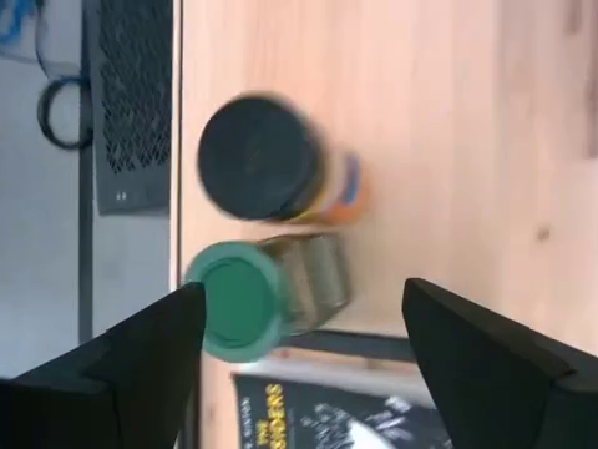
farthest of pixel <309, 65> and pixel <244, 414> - Pixel <244, 414>
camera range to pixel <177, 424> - 8 centimetres
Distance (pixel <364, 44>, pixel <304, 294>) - 16 centimetres
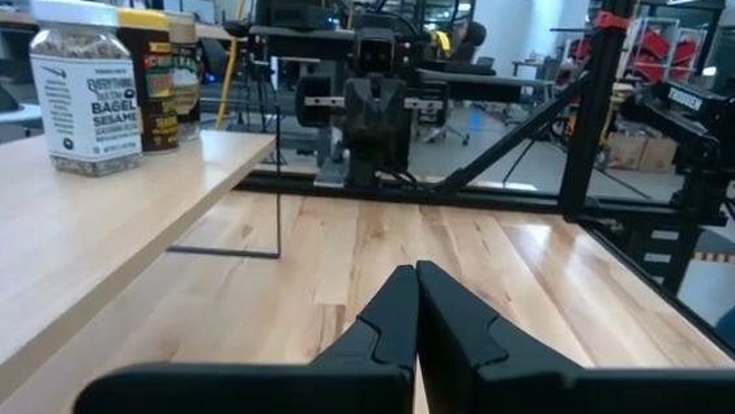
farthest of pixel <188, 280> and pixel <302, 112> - Pixel <302, 112>
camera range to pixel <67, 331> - 15 centimetres
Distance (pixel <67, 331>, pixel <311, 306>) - 27 centimetres
